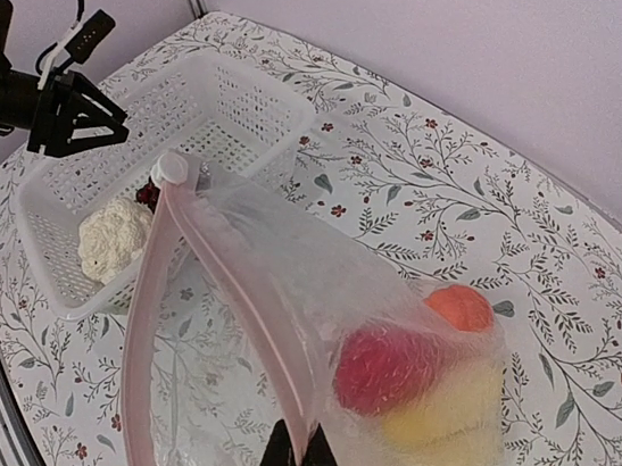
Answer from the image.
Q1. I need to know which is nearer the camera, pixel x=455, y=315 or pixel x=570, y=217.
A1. Pixel x=455, y=315

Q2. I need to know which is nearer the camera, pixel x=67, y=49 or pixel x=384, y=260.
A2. Pixel x=67, y=49

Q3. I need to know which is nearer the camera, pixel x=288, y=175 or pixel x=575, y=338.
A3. Pixel x=575, y=338

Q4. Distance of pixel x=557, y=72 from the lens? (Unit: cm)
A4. 36 cm

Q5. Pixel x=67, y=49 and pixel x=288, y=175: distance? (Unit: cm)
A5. 29 cm

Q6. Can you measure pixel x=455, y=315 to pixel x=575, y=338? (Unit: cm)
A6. 16 cm

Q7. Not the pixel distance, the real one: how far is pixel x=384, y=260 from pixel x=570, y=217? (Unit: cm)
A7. 25 cm

